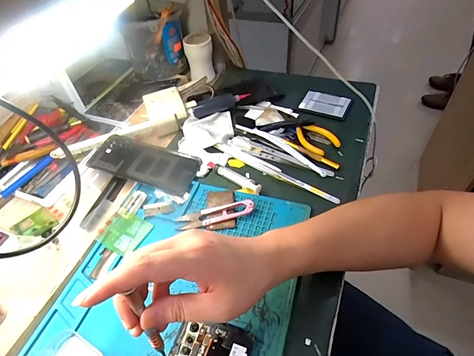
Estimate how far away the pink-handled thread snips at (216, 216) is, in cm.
40.3
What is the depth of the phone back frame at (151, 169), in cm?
46.9
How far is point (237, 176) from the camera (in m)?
0.443
